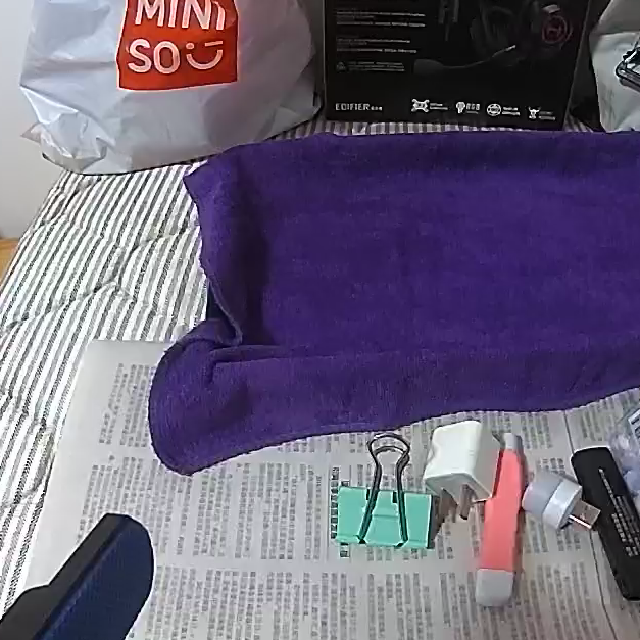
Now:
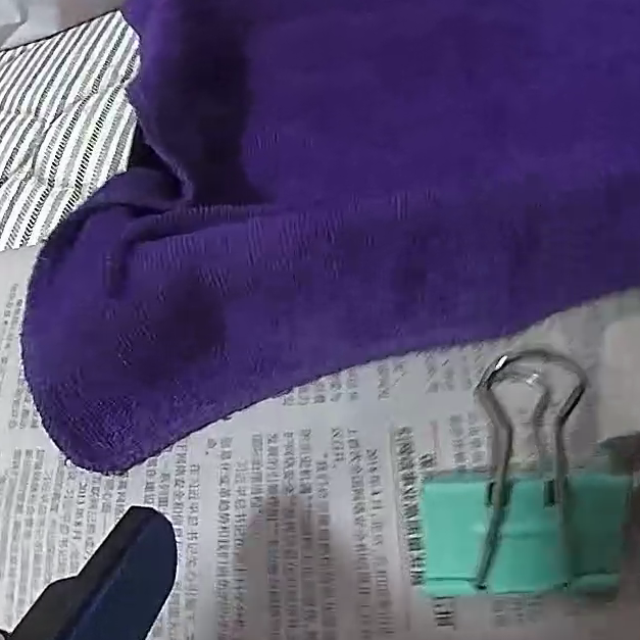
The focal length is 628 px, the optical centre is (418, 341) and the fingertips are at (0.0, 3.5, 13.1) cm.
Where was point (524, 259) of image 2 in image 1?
[403, 392]
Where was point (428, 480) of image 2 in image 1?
[342, 491]
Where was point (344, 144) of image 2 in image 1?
[323, 310]
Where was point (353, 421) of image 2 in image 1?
[311, 461]
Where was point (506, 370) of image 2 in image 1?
[377, 442]
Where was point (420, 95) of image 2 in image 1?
[370, 284]
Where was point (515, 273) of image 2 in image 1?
[399, 398]
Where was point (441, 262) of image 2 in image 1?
[365, 390]
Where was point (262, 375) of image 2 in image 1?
[269, 435]
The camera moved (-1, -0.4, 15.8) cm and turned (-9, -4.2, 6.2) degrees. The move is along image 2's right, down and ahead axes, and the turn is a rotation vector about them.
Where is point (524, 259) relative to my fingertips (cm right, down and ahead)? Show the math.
Match in image 1: (403, 392)
Lens distortion: small
Corrected for the turn = (403, 392) rotated by (9, 4.2, -6.2) degrees = (449, 292)
Disparity in x = 449 - 524 = -75 px
Pixels from centre = 449 - 418 = 31 px
Depth = (focal length * move right - pixels from centre * move ahead) / disparity = (628 * (-1) - 31 * 15.8) / (-75) = (-628 - 489.8) / (-75) = -1117.8 / (-75) = 14.9 cm
Right of the camera = (x - centre x) * depth / focal length = (524 - 418) * 14.9 / 628 = 2.5 cm
Down from the camera = (y - centre y) * depth / focal length = (259 - 341) * 14.9 / 628 = -1.9 cm
Offset = (right, down, depth) - fingertips = (2.5, -1.9, 14.9) - (0.0, 3.5, 13.1) = (2.5, -5.4, 1.8) cm
Between the fingers? no
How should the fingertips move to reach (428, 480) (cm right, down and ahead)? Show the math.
Match in image 1: (342, 491)
Lens distortion: small
Corrected for the turn = (342, 491) rotated by (9, 4.2, -6.2) degrees = (401, 394)
Disparity in y = 394 - 480 = -86 px
Pixels from centre = 394 - 341 = 53 px
Depth = (focal length * move down - pixels from centre * move ahead) / disparity = (628 * (-0.4) - 53 * 15.8) / (-86) = (-251.2 - 837.4) / (-86) = -1088.6 / (-86) = 12.7 cm
Right of the camera = (x - centre x) * depth / focal length = (428 - 418) * 12.7 / 628 = 0.2 cm
Down from the camera = (y - centre y) * depth / focal length = (480 - 341) * 12.7 / 628 = 2.8 cm
Offset = (right, down, depth) - fingertips = (0.2, 2.8, 12.7) - (0.0, 3.5, 13.1) = (0.2, -0.7, -0.4) cm
Between the fingers? yes
